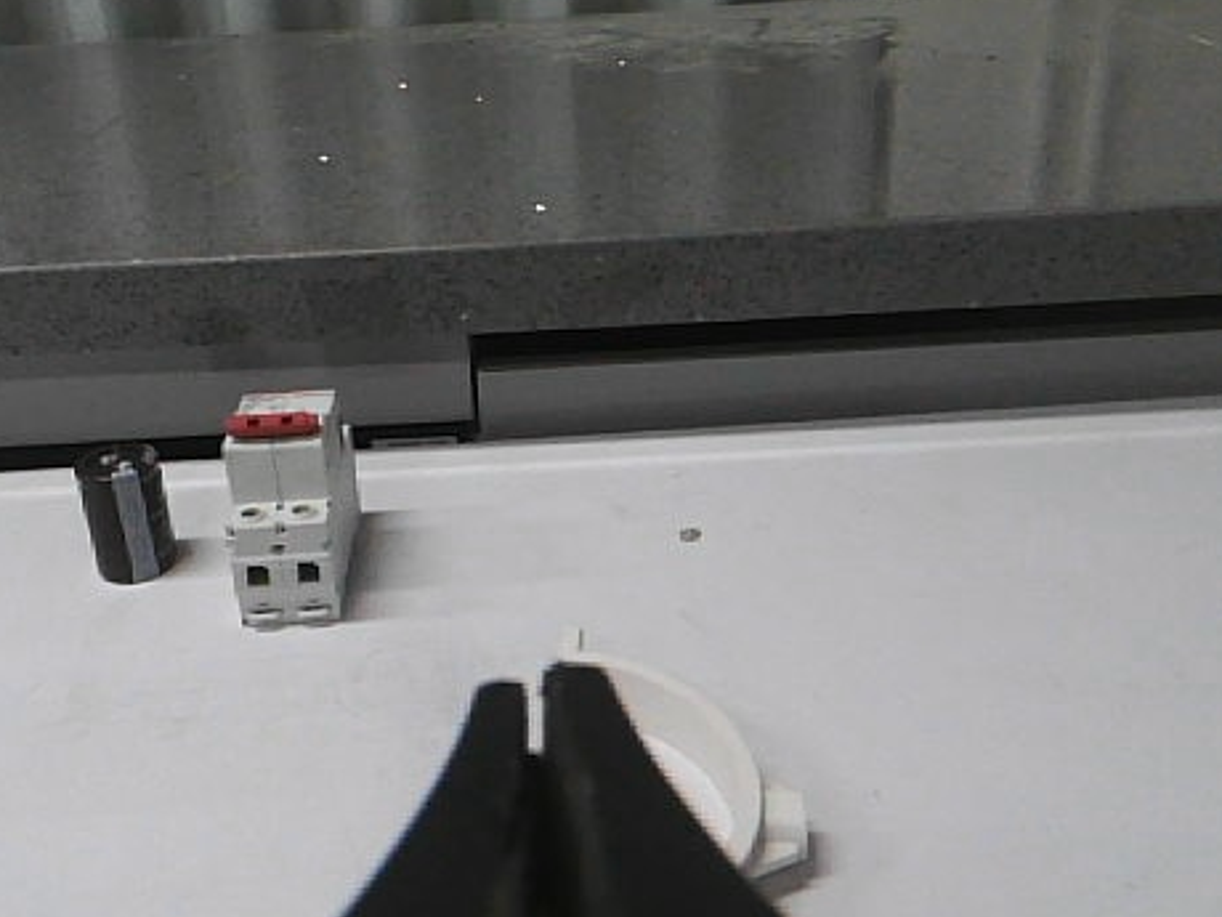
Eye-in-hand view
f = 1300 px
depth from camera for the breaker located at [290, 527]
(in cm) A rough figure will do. 44
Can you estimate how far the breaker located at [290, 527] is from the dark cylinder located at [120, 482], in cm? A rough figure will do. 7
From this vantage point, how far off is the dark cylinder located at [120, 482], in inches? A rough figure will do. 19
